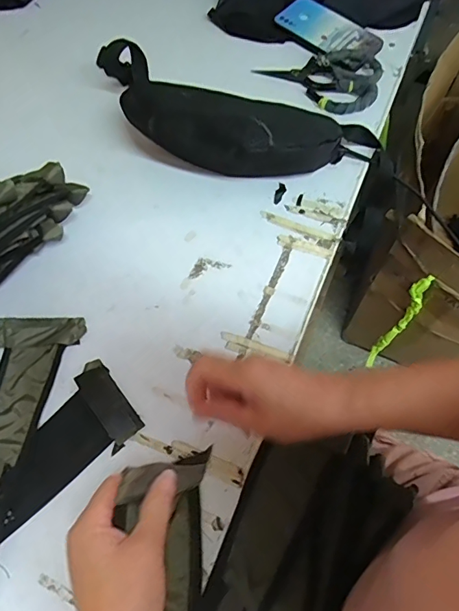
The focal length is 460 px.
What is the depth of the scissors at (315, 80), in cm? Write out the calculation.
Edge pixels: (254, 72), (382, 68)
Actual size across the line of sight ~ 18.4 cm
Apparent size = sqrt((382 - 254)**2 + (72 - 68)**2) = 128 px
Distance = focal length * actual size / apparent size = 460 * 18.4 / 128 = 66.1 cm
